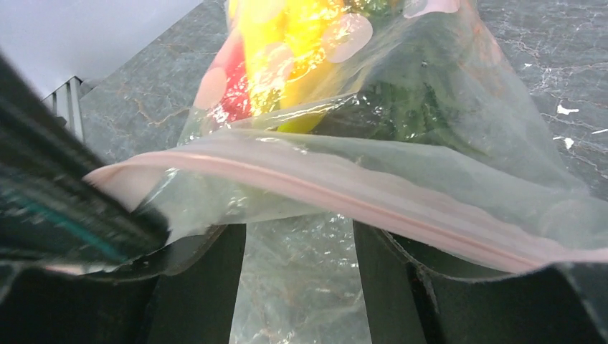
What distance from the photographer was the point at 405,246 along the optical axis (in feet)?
0.291

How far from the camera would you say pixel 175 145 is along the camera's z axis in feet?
1.095

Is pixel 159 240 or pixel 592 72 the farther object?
pixel 592 72

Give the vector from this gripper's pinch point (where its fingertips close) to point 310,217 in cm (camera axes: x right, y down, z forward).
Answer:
(0.8, 1.6, 7.8)

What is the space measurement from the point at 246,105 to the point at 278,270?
0.120m

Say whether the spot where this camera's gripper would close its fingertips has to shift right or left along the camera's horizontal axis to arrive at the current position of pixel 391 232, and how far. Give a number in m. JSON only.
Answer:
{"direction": "right", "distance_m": 0.030}

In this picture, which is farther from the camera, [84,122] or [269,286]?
[84,122]

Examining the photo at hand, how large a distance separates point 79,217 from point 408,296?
0.265 feet

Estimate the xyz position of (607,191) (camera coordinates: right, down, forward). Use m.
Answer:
(0.166, 0.010, 0.167)

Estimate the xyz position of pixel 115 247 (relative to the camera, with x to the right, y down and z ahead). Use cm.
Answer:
(-5.1, 2.0, 8.4)

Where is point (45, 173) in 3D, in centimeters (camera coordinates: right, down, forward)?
(-5.6, 0.0, 6.7)

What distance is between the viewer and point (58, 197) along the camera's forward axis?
6.9cm

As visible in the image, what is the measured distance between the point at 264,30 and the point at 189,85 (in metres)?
0.249

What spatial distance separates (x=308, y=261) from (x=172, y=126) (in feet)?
0.776

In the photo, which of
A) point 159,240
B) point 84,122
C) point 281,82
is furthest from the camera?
point 84,122

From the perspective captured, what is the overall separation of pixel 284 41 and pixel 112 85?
419 millimetres

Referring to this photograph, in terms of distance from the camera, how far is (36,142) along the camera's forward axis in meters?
0.067

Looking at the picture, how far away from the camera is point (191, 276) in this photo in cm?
7.6

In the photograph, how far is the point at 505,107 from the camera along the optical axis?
0.208m

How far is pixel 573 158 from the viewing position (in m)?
0.181

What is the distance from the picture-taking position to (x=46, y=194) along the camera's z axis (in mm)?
67

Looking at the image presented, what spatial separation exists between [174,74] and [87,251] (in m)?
0.379

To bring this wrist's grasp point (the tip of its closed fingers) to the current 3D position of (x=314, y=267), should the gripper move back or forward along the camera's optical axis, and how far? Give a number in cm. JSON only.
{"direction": "forward", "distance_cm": 5.9}

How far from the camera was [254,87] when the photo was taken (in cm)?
15.6

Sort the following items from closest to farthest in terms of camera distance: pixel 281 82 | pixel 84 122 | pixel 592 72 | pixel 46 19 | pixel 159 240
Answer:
pixel 159 240 → pixel 281 82 → pixel 592 72 → pixel 84 122 → pixel 46 19

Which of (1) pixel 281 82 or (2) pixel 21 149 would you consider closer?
(2) pixel 21 149

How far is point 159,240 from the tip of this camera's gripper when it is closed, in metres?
0.071
